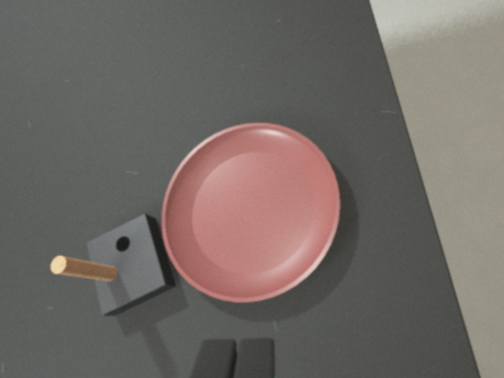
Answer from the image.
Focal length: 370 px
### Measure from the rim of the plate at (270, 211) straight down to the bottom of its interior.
about 1.5 centimetres

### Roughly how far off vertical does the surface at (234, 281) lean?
about 62°

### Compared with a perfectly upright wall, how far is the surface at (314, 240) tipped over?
about 62°

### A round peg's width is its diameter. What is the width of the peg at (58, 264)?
about 1.4 centimetres

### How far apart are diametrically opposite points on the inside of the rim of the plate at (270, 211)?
about 17.3 centimetres

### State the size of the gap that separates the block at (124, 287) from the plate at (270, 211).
about 0.9 centimetres

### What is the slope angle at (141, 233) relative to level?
about 0°

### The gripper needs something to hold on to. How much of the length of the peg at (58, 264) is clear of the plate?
about 6.6 centimetres

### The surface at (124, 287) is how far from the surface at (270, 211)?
about 15.8 centimetres

